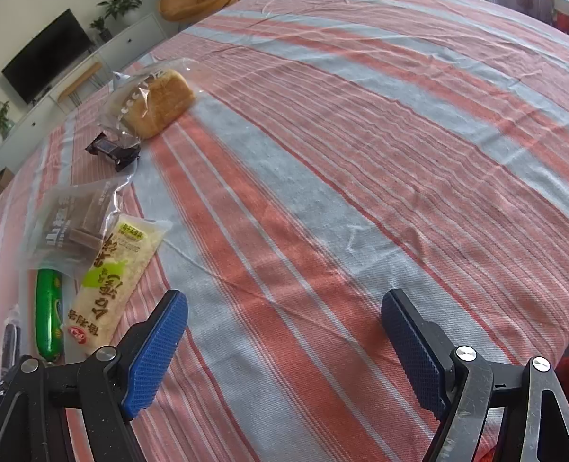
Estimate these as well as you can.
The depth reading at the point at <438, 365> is 2.7 inches.
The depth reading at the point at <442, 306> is 4.5 inches.
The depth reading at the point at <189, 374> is 5.2 inches.
